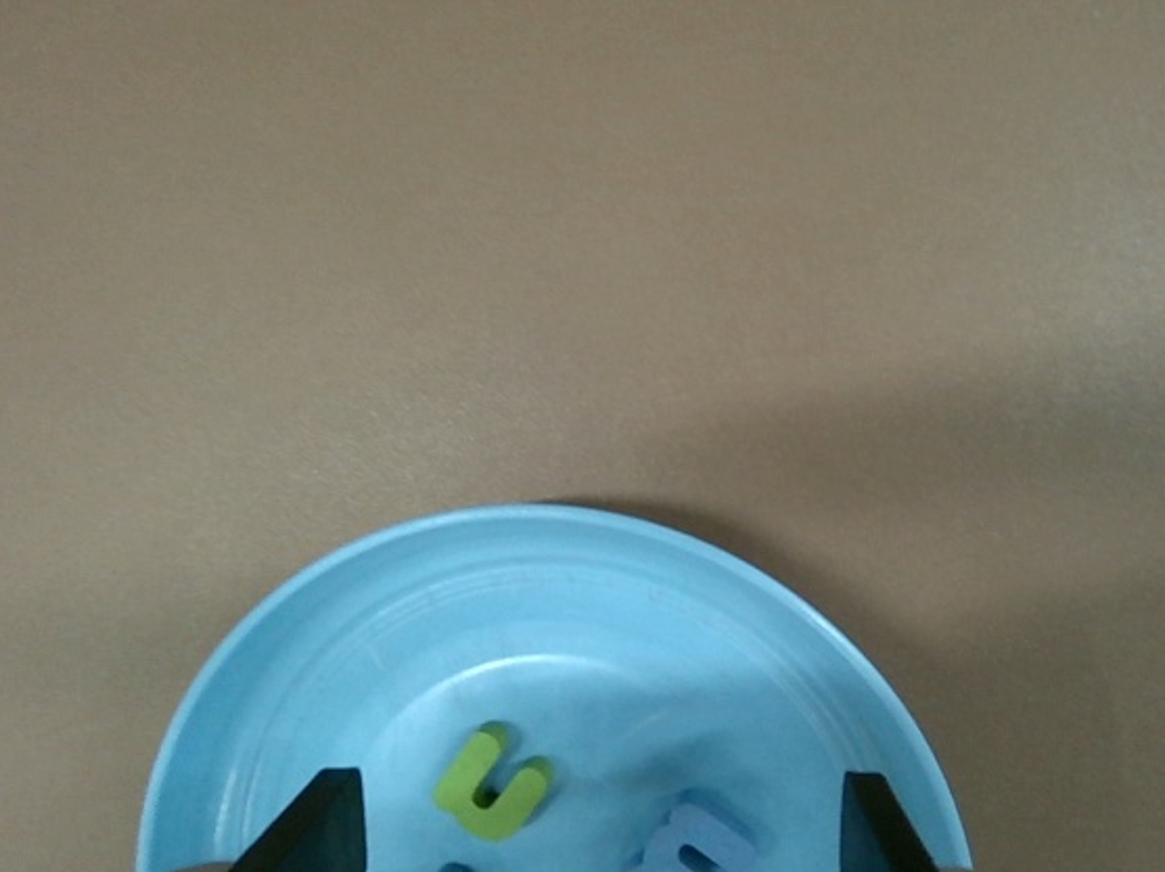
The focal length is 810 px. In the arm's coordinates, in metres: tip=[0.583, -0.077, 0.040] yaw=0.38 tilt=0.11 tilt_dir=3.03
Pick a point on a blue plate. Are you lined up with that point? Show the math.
Blue plate: at (643, 659)
Spot straight below the gripper: (628, 751)
Gap right in the image ≈ 0.004 m
Gap up in the image ≈ 0.024 m
Image right, in the arm's axes = (cos(yaw), sin(yaw)) = (cos(0.38), sin(0.38)) = (0.929, 0.371)
Image up, in the arm's axes = (-sin(yaw), cos(yaw)) = (-0.371, 0.929)
Move = gap right × image right + gap up × image up = 0.004 × (0.929, 0.371) + 0.024 × (-0.371, 0.929) = (-0.005, 0.024) m
Goal = tip + move = (0.583, -0.077) + (-0.005, 0.024) = (0.578, -0.053) m
Distance to move = √((-0.005)² + 0.024²) = 0.025 m
Lined up (within 0.02 m)? 0.025 ≥ 0.02, so no
